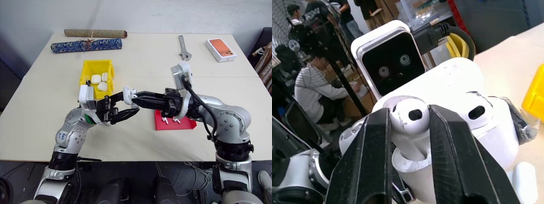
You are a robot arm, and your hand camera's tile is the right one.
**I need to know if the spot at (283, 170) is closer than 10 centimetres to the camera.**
nope

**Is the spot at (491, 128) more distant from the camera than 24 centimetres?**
nope

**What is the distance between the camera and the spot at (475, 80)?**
13.7 centimetres

